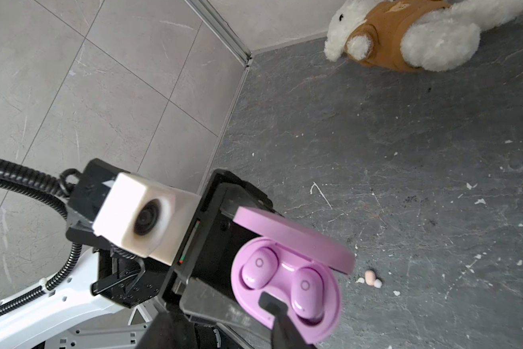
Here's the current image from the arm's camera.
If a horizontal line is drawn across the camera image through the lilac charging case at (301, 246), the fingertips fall below it.
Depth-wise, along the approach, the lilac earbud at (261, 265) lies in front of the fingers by 1.7 inches.
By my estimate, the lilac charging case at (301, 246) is 4.6 inches from the camera.
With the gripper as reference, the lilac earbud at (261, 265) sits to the right.
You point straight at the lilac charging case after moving 1.4 inches to the right and 0.3 inches up.
